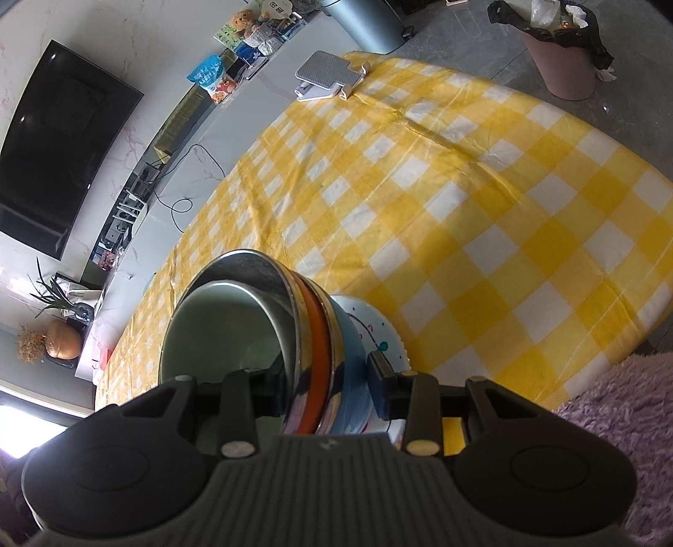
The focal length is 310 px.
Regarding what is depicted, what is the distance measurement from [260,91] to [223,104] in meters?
0.204

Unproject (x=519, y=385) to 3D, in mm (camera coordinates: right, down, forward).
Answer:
(104, 57, 146)

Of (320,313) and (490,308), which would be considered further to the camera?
(490,308)

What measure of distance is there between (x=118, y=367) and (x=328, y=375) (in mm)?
737

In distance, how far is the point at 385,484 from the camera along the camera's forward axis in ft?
0.150

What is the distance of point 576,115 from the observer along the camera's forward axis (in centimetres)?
49.4

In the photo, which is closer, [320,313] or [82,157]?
[320,313]

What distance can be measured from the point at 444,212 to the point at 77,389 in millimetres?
2946

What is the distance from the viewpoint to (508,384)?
0.494ft

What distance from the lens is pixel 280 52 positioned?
1139mm

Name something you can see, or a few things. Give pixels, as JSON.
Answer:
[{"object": "black bag", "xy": [598, 50]}, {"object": "purple fluffy fabric", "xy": [623, 421]}]

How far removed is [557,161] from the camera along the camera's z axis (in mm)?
168

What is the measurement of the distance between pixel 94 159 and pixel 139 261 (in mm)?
645

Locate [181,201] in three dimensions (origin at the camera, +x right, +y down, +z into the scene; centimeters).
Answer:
(-75.8, -41.7, 143.9)

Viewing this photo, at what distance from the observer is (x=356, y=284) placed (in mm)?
249

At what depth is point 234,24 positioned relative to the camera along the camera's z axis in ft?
3.549

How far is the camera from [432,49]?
3.054ft

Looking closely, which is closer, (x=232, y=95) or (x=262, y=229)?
(x=262, y=229)
